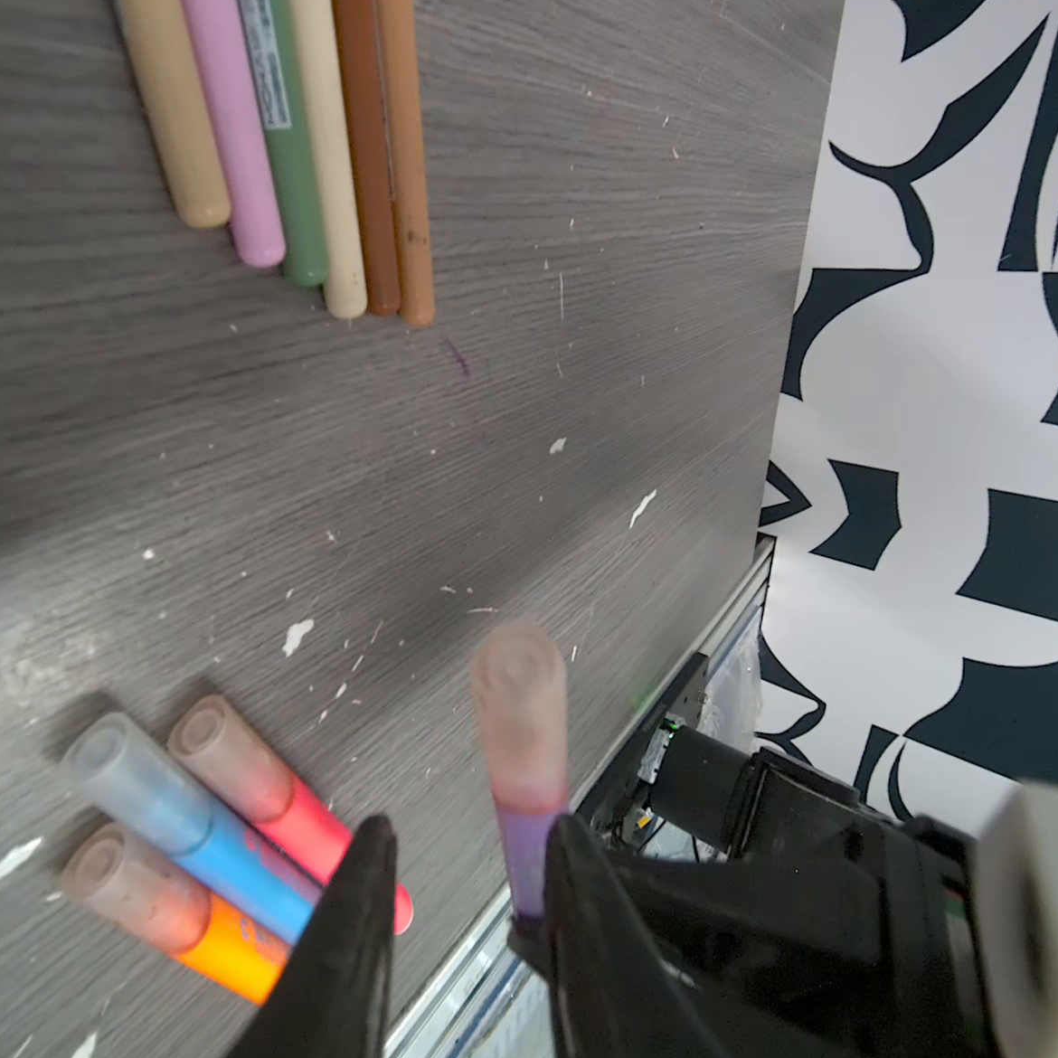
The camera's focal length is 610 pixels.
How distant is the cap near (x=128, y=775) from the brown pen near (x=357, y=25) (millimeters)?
159 millimeters
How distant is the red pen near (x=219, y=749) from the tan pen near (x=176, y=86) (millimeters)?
129 millimeters
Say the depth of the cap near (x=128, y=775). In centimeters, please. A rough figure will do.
13 centimeters
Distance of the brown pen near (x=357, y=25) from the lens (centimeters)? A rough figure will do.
13 centimeters
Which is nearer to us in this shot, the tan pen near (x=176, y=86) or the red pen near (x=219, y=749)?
the tan pen
